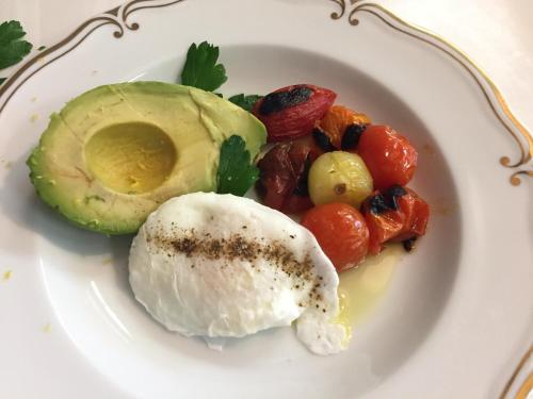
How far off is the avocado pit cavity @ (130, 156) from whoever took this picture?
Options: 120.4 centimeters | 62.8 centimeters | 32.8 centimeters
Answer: 32.8 centimeters
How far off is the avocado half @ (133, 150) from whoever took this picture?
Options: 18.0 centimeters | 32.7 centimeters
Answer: 32.7 centimeters
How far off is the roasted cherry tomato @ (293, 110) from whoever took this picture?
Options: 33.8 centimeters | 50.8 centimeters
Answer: 33.8 centimeters
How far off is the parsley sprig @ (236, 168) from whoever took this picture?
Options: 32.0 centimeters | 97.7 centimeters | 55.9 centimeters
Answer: 32.0 centimeters
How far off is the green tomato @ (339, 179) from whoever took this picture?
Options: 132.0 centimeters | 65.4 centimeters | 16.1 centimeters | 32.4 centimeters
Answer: 32.4 centimeters
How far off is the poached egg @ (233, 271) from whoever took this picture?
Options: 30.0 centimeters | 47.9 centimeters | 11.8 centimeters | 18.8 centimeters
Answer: 30.0 centimeters
